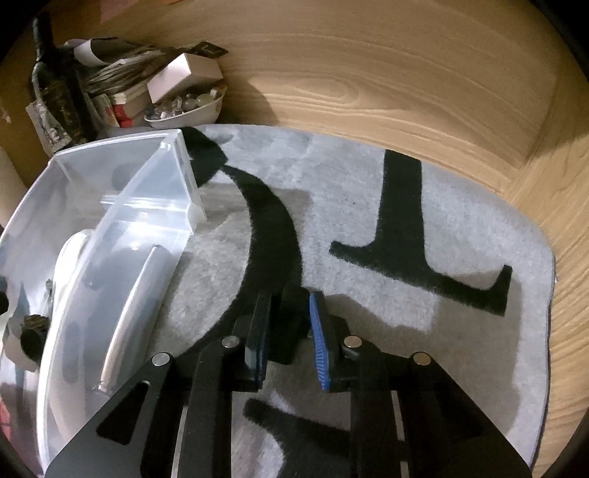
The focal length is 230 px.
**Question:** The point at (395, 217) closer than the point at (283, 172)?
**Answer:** yes

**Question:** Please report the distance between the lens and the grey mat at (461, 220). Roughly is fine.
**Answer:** Somewhere near 16 cm.

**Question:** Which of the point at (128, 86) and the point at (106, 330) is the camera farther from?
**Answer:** The point at (128, 86), I'd say.

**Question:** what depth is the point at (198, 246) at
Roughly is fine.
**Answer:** The depth is 15 cm.

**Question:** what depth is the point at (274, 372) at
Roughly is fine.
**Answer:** 11 cm.

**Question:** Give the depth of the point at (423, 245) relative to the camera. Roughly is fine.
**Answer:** Roughly 15 cm.

